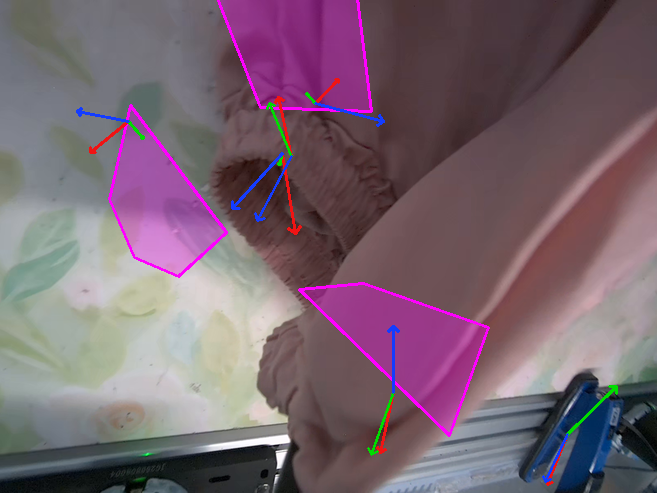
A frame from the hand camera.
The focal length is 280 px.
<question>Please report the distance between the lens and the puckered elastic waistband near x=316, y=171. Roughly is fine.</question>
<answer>12 centimeters or so.</answer>
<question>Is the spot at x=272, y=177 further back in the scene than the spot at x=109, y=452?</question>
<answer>No</answer>
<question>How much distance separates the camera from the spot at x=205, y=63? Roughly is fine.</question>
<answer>Depth: 13 centimeters.</answer>
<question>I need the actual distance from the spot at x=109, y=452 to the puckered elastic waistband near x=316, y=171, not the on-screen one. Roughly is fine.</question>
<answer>Looks like 22 centimeters.</answer>
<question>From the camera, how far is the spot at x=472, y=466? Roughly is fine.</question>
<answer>Maybe 34 centimeters.</answer>
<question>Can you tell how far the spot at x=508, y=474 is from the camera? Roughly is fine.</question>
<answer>That's 37 centimeters.</answer>
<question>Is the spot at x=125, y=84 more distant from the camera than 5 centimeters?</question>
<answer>Yes</answer>
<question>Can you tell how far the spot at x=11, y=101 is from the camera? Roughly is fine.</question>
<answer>It's roughly 11 centimeters from the lens.</answer>
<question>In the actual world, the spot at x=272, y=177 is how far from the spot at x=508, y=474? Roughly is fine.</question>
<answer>About 49 centimeters apart.</answer>
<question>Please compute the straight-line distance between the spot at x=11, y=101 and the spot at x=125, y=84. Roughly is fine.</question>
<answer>Just about 4 centimeters.</answer>
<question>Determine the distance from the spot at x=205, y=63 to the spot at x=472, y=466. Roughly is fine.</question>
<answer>They're about 47 centimeters apart.</answer>
